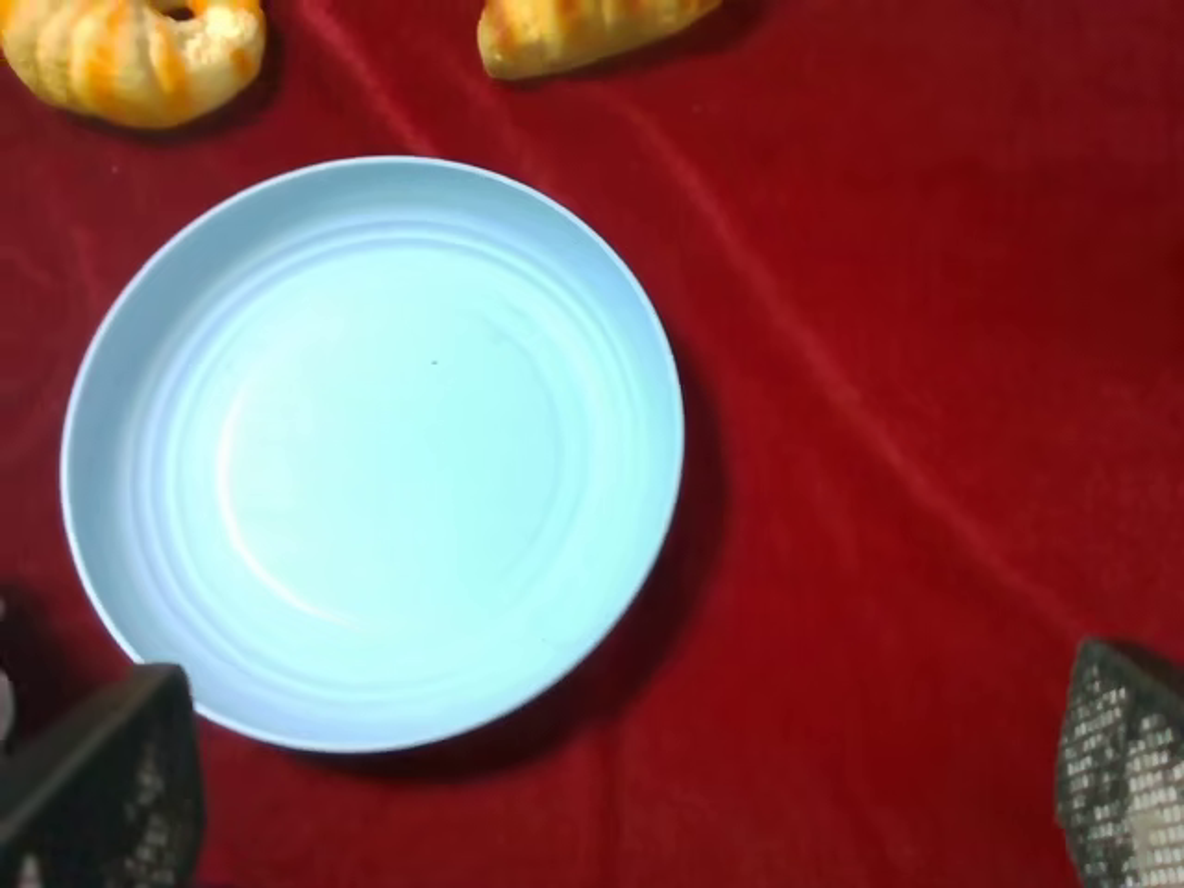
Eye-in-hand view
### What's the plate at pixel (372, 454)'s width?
Best guess: 22.4 cm.

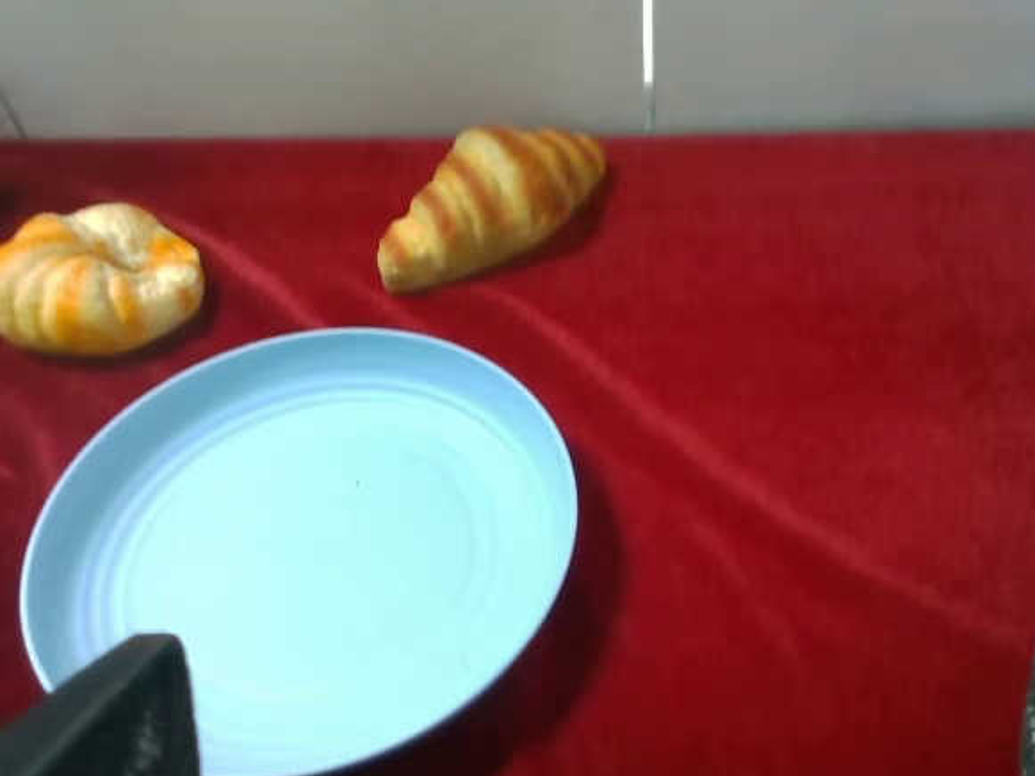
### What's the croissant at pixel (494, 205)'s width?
Best guess: 7.6 cm.

